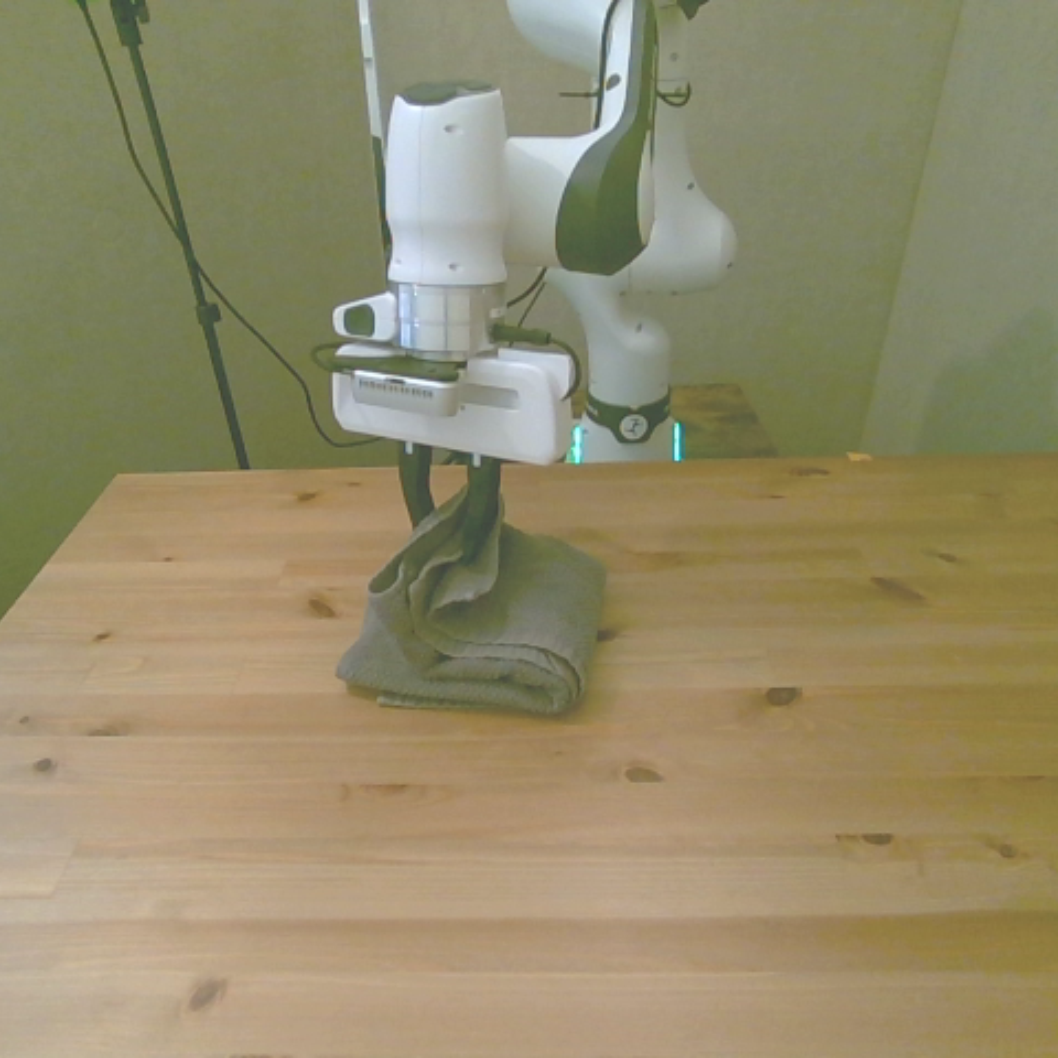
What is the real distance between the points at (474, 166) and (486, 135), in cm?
2.1
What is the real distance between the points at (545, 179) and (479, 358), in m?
0.14
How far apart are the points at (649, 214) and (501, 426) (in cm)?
19.2
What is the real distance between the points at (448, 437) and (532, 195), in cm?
18.7
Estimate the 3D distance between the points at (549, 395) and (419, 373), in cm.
10.8
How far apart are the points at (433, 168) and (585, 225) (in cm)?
12.0
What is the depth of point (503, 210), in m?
0.60
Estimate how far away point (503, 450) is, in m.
0.65
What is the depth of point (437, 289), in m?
0.60
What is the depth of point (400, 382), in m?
0.67
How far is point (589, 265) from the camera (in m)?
0.65
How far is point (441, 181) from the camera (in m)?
0.57
